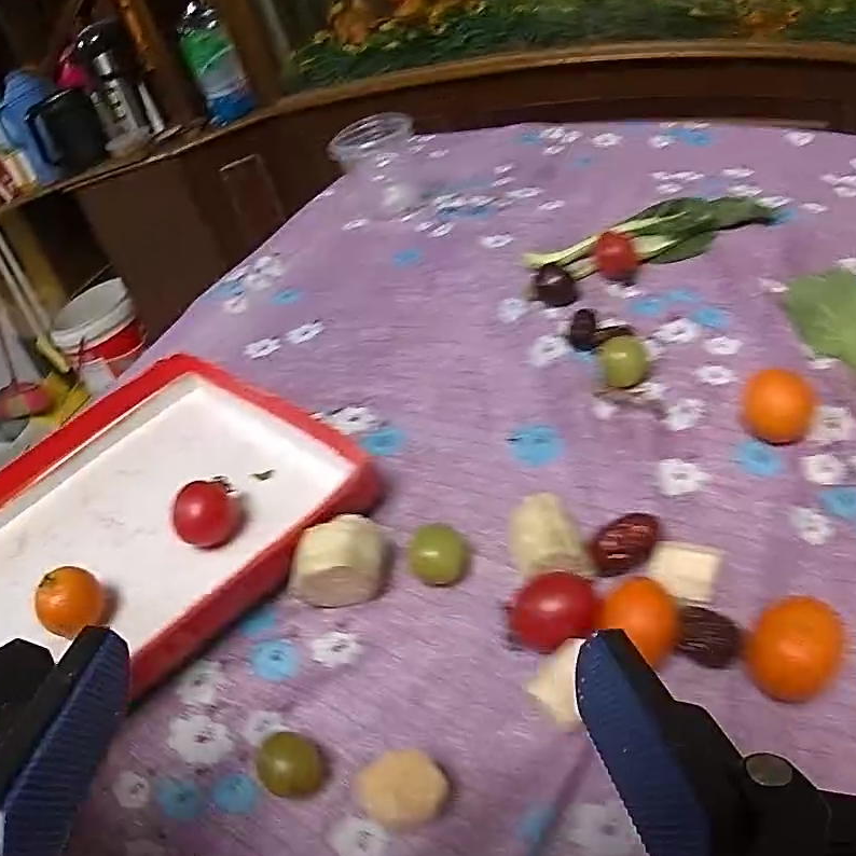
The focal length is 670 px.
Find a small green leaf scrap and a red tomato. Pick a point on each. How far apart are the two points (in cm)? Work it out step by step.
Small green leaf scrap: pixel (831, 309), depth ≈ 29.8 cm
Red tomato: pixel (203, 514), depth ≈ 31.0 cm
Difference in the image plane ≈ 36.1 cm
Depth difference = 31.0 − 29.8 = 1.2 cm
Total distance = √(difference in the image plane² + depth difference²) = √(36.1² + 1.2²) = 36.1 cm
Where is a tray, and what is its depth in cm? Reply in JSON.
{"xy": [83, 499], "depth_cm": 38.5}
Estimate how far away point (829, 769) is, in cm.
15.9
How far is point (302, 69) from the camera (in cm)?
137.8
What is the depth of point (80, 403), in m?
2.198
